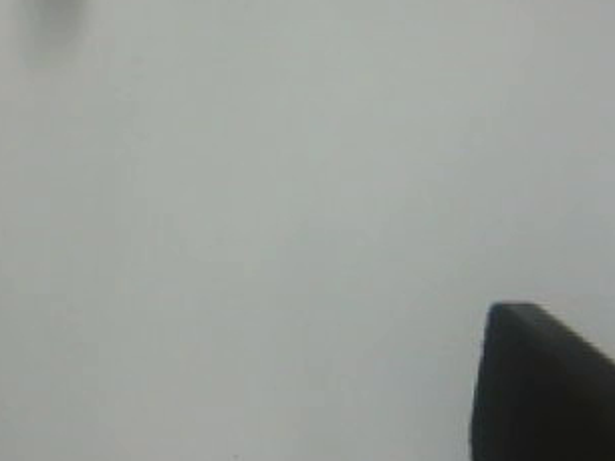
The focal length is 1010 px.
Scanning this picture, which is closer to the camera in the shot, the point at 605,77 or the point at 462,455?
the point at 462,455

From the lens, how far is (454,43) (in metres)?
0.47

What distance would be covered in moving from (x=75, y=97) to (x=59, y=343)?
0.12 metres

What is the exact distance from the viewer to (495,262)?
404 mm

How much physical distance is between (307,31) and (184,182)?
0.10 meters

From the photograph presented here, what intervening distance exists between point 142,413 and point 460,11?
243 millimetres

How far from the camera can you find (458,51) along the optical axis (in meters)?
0.46

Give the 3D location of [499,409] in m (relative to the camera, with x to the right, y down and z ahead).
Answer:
(0.021, 0.020, 0.118)

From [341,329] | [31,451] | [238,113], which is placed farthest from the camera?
[238,113]

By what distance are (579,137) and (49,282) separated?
230mm

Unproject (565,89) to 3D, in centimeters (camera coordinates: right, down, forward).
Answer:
(11.3, -6.3, 45.6)

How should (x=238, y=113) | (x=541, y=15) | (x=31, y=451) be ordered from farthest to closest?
(x=541, y=15) > (x=238, y=113) > (x=31, y=451)

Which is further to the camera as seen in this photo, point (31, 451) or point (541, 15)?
point (541, 15)

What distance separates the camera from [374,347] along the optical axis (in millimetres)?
379

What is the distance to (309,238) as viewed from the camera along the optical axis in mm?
400

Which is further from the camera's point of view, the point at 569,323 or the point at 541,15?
the point at 541,15

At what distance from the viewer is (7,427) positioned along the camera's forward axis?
0.35m

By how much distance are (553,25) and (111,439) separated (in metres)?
0.28

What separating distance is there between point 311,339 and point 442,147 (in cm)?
10.7

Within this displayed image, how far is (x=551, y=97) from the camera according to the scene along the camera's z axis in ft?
1.49

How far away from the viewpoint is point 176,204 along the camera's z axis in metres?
0.40

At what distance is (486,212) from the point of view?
41.6 cm

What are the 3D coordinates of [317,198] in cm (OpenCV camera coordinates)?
(0.4, -1.3, 41.0)
